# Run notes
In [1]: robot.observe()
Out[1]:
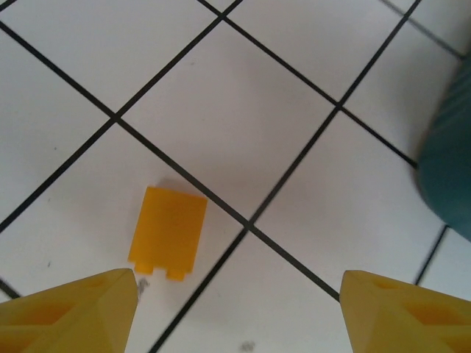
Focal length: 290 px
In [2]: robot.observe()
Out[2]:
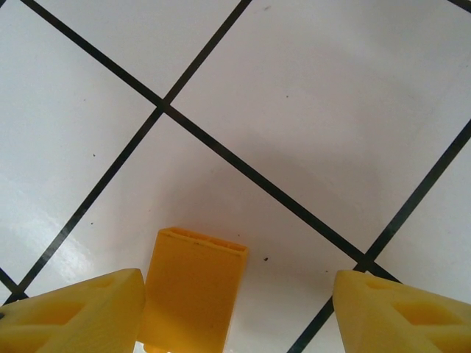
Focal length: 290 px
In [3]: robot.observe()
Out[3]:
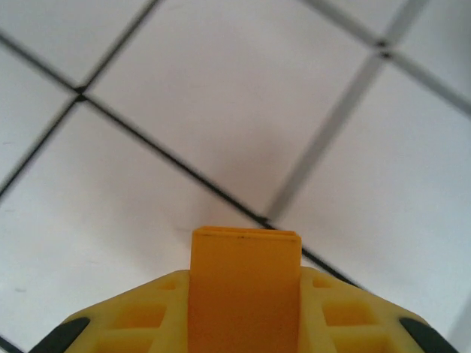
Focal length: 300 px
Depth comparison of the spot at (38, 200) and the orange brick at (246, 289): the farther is the spot at (38, 200).
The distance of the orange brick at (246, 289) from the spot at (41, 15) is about 14.5 cm.
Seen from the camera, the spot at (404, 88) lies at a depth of 13.9 cm.
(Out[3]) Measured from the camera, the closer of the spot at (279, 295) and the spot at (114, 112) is the spot at (279, 295).
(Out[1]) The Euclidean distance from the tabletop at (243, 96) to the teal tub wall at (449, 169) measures 12.3 cm.
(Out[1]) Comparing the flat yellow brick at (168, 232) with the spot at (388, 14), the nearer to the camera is the flat yellow brick at (168, 232).
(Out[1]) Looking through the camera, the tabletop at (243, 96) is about 18.4 cm away.
